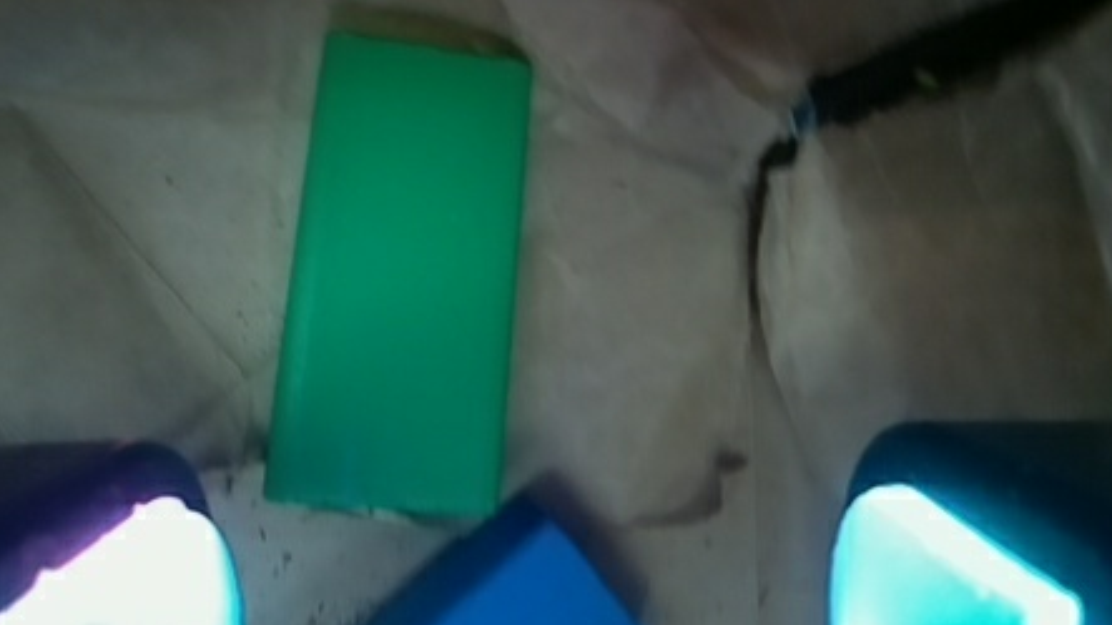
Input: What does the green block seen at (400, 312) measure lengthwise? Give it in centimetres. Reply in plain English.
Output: Somewhere around 6.3 cm.
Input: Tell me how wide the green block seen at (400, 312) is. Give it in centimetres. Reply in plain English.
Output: Around 3.0 cm across.
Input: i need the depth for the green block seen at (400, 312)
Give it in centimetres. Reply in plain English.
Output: Estimated at 11.1 cm.
